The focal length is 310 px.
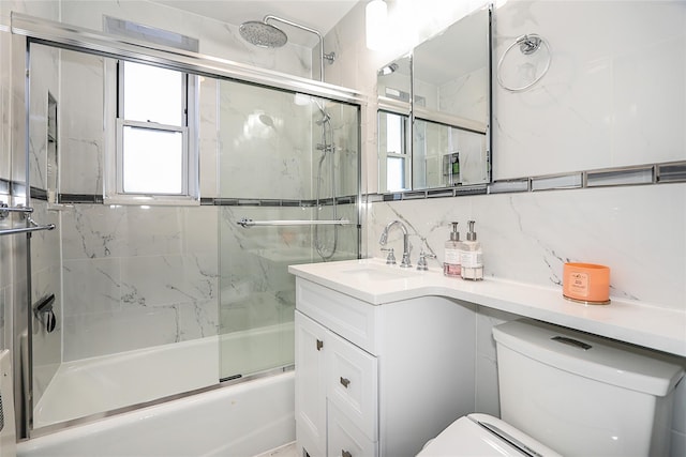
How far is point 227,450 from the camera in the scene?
1.43m

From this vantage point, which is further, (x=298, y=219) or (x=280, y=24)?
(x=280, y=24)

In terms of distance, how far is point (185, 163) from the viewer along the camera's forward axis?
7.49 ft

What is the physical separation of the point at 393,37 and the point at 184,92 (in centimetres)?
155

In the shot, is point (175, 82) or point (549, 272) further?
point (175, 82)

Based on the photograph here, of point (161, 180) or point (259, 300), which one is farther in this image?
point (161, 180)

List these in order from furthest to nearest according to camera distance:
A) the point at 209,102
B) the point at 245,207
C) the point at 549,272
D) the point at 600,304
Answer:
the point at 209,102, the point at 245,207, the point at 549,272, the point at 600,304

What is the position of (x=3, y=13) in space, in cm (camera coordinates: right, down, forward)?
(-126, -80, 116)

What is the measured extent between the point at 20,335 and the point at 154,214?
3.27 feet

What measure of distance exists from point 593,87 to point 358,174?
3.96 feet

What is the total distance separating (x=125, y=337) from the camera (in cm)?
200

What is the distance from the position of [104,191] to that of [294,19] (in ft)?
5.60

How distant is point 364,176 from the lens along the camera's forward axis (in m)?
1.90

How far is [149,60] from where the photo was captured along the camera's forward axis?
1425mm

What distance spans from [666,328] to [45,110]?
8.18 feet

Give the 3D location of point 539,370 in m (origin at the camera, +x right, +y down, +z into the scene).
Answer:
(0.51, 0.37, 0.81)

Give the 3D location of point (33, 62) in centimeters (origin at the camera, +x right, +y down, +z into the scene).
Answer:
(-130, -70, 132)

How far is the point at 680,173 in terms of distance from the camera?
0.76 metres

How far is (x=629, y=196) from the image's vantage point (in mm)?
844

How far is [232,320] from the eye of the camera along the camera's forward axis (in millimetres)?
1715

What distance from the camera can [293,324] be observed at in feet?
5.90

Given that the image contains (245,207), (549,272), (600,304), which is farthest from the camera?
(245,207)

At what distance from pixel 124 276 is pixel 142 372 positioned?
23.9 inches
